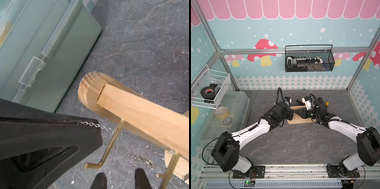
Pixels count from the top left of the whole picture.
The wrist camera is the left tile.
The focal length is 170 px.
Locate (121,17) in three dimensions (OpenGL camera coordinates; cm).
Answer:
(8.0, 20.3, -48.0)

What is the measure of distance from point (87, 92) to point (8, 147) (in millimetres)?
52

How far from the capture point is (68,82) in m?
0.523

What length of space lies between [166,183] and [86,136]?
0.055 metres

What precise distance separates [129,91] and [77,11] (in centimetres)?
39.6

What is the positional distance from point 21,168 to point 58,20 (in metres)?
0.401

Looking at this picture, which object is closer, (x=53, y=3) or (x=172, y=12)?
(x=172, y=12)

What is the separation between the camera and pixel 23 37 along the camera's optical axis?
0.445 metres

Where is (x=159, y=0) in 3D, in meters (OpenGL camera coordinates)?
(0.156, 0.212, -0.394)

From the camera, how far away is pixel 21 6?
42.5cm

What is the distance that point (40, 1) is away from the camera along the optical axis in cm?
43.4

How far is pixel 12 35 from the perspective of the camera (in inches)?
17.19

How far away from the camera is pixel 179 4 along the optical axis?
344 mm

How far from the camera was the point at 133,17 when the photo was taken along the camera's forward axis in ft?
1.450

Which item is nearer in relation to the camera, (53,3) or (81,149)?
(81,149)

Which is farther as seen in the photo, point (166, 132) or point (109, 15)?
point (109, 15)

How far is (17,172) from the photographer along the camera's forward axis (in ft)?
0.413

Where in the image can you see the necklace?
(90,124)
